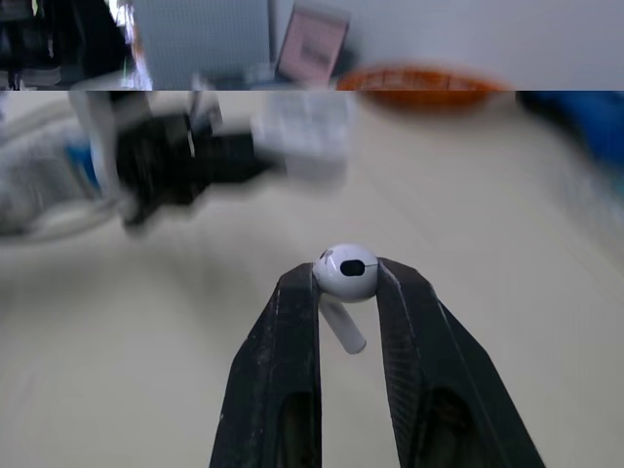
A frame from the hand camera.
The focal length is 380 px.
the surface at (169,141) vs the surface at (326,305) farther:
The surface at (169,141)
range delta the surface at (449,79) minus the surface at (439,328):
58.6cm
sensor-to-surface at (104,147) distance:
23.4cm
